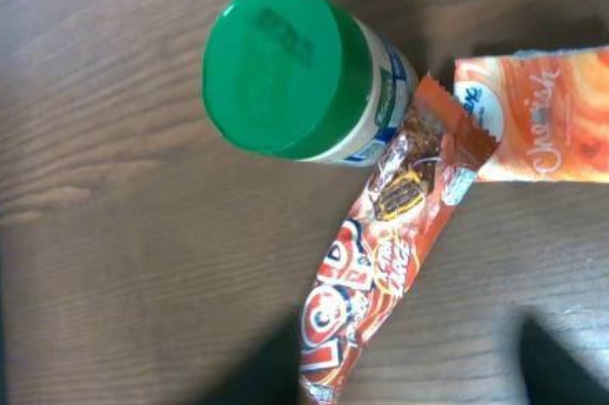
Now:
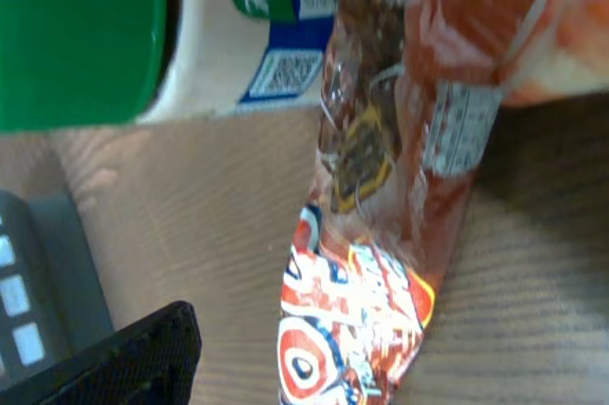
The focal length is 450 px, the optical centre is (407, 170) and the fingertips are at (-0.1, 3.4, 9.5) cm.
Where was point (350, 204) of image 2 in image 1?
[391, 216]
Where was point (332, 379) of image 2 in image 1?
[337, 328]
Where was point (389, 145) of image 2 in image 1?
[425, 189]
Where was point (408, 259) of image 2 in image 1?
[415, 247]
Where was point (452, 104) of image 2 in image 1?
[460, 175]
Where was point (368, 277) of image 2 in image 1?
[381, 261]
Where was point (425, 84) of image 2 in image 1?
[452, 166]
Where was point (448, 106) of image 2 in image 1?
[458, 176]
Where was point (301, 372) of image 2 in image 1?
[320, 322]
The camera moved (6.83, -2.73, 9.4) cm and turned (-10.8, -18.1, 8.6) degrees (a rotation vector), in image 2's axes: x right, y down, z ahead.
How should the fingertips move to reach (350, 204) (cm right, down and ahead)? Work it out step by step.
In image 1: (391, 216)
Lens distortion: small
With the camera's turn undone = (391, 216) rotated by (10.8, 18.1, -8.6) degrees = (537, 122)
Parallax in x = 537 − 350 = 187 px
Pixels from centre = 537 − 407 = 130 px
Depth = (focal length × move right − pixels from centre × move ahead) ÷ parallax = (450 × 6.83 − 130 × 9.4) ÷ 187 = (3073.5 − 1222) ÷ 187 = 1851.5 ÷ 187 = 9.9 cm
Right of the camera = (x − centre x) × depth ÷ focal length = (350 − 407) × 9.9 ÷ 450 = -1.3 cm
Down from the camera = (y − centre y) × depth ÷ focal length = (204 − 170) × 9.9 ÷ 450 = 0.7 cm
From the fingertips = (right, down, depth) − fingertips = (-1.3, 0.7, 9.9) − (-0.1, 3.4, 9.5) = (-1.2, -2.7, 0.4) cm
Between the fingers? no
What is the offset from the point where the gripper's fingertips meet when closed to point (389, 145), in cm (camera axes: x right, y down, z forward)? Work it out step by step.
In image 1: (425, 189)
Lens distortion: small
With the camera's turn undone = (425, 189) rotated by (10.8, 18.1, -8.6) degrees = (571, 87)
Parallax in x = 571 − 389 = 182 px
Pixels from centre = 571 − 407 = 164 px
Depth = (focal length × move right − pixels from centre × move ahead) ÷ parallax = (450 × 6.83 − 164 × 9.4) ÷ 182 = (3073.5 − 1541.6) ÷ 182 = 1531.9 ÷ 182 = 8.4 cm
Right of the camera = (x − centre x) × depth ÷ focal length = (389 − 407) × 8.4 ÷ 450 = -0.3 cm
Down from the camera = (y − centre y) × depth ÷ focal length = (145 − 170) × 8.4 ÷ 450 = -0.5 cm
From the fingertips = (right, down, depth) − fingertips = (-0.3, -0.5, 8.4) − (-0.1, 3.4, 9.5) = (-0.2, -3.9, -1.1) cm
Between the fingers? no
